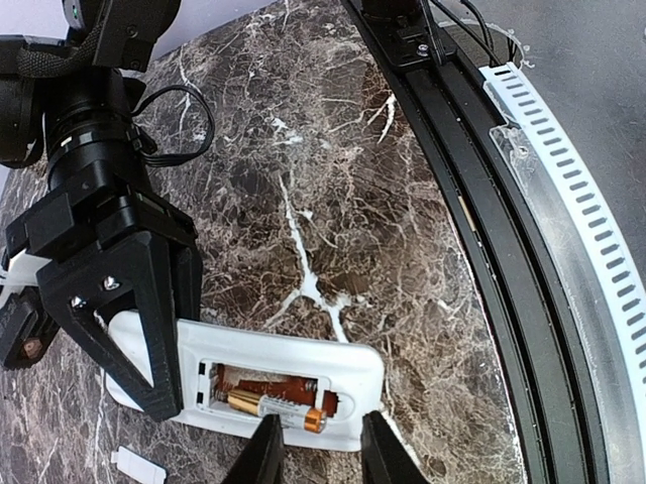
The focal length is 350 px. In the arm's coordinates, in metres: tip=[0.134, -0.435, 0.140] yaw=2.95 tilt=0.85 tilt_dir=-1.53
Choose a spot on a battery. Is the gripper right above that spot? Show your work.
Battery: pixel (297, 415)
Spot straight below the gripper: (348, 414)
Error right in the picture: about -0.020 m
Error up in the picture: about -0.001 m
Picture right, in the arm's axes = (cos(yaw), sin(yaw)) = (cos(2.95), sin(2.95)) = (-0.982, 0.190)
Picture up, in the arm's axes = (-sin(yaw), cos(yaw)) = (-0.190, -0.982)
Move = error right * picture right + error up * picture up = -0.020 * (-0.982, 0.190) + (-0.001) * (-0.190, -0.982) = (0.020, -0.003) m
Target = tip + move = (0.134, -0.435) + (0.020, -0.003) = (0.154, -0.438) m
Distance to move = sqrt(0.020^2 + (-0.003)^2) = 0.02022 m
Lined up (within 0.02 m)? 0.02022 >= 0.02, so no
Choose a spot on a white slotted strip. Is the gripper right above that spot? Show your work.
White slotted strip: pixel (581, 197)
Spot straight below the gripper: (348, 414)
Error right in the picture: about 0.174 m
Error up in the picture: about 0.122 m
Picture right, in the arm's axes = (cos(yaw), sin(yaw)) = (cos(2.95), sin(2.95)) = (-0.982, 0.190)
Picture up, in the arm's axes = (-sin(yaw), cos(yaw)) = (-0.190, -0.982)
Move = error right * picture right + error up * picture up = 0.174 * (-0.982, 0.190) + 0.122 * (-0.190, -0.982) = (-0.194, -0.087) m
Target = tip + move = (0.134, -0.435) + (-0.194, -0.087) = (-0.060, -0.522) m
Distance to move = sqrt((-0.194)^2 + (-0.087)^2) = 0.213 m
Lined up (within 0.02 m)? 0.213 >= 0.02, so no
